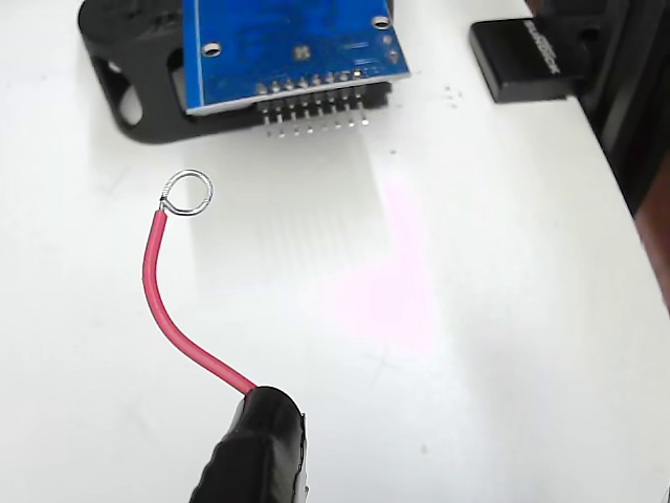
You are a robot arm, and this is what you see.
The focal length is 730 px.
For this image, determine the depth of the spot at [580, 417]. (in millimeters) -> 280 millimeters
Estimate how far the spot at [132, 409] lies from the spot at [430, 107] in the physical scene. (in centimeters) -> 20.8 centimeters
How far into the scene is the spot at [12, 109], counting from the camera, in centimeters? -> 37.6 centimeters
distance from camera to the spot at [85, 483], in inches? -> 10.6 inches
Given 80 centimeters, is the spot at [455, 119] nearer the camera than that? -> Yes
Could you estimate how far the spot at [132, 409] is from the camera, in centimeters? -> 28.7 centimeters
